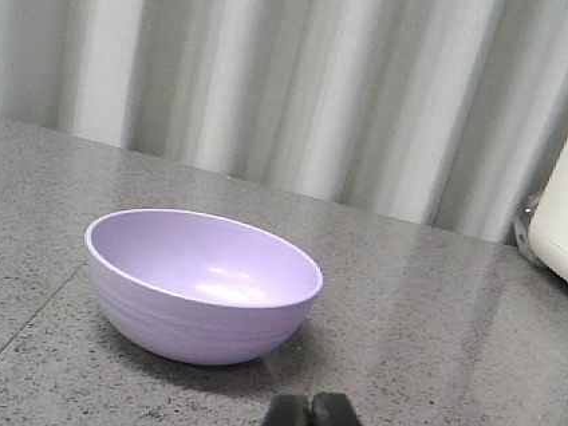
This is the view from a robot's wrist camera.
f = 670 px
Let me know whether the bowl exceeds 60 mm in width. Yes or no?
yes
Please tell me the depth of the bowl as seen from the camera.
439 mm
